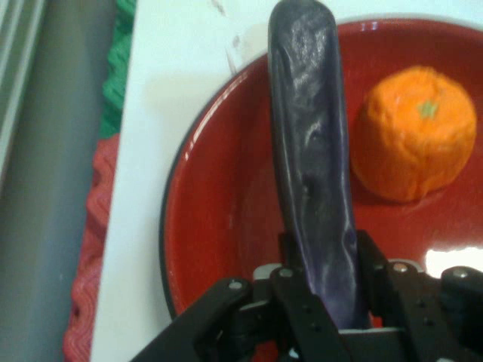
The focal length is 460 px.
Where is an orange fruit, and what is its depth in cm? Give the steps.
Location: (415, 134)
Endpoints: (378, 195), (446, 76)
Size in the image = √((446 - 378)² + (195 - 76)²) = 137 px
Actual size ≈ 6.9 cm
Depth = focal length × actual size / size in the image = 460 × 6.9 / 137 = 23.2 cm
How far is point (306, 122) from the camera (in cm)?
17.7
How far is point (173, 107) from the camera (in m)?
0.30
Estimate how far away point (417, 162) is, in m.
0.22
